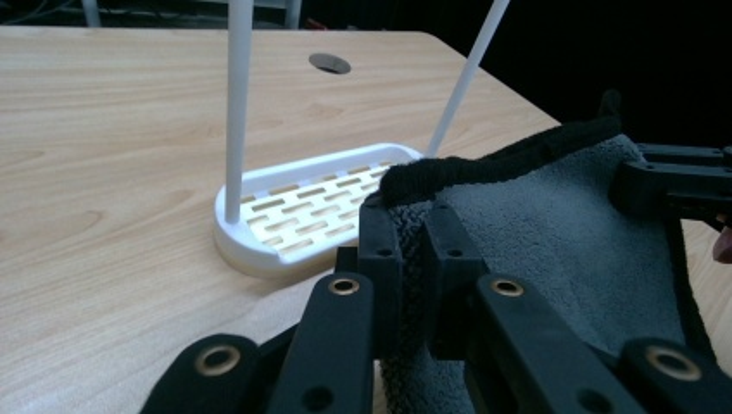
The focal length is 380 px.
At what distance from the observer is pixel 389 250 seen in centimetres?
8.3

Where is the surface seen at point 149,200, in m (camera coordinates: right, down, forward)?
(-0.134, -0.004, 0.229)

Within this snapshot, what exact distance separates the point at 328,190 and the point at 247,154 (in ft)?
0.24

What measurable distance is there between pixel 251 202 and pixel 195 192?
0.04m

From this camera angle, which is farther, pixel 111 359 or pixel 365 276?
pixel 111 359

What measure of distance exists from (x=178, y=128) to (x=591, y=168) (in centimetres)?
27.3

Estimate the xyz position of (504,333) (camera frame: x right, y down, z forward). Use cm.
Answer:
(2.2, 2.0, 5.9)

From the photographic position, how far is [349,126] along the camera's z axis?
350mm

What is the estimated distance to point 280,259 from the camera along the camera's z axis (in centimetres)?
20.4

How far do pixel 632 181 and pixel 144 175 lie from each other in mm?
273

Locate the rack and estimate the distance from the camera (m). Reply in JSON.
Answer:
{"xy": [297, 211], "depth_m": 0.240}

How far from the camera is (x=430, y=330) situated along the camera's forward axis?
0.279 feet

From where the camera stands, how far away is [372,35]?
535 millimetres

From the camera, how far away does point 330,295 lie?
69 millimetres

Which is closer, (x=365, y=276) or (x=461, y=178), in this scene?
(x=365, y=276)

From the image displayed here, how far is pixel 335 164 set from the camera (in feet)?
0.90

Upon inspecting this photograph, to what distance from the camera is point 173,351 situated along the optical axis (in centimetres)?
17.4
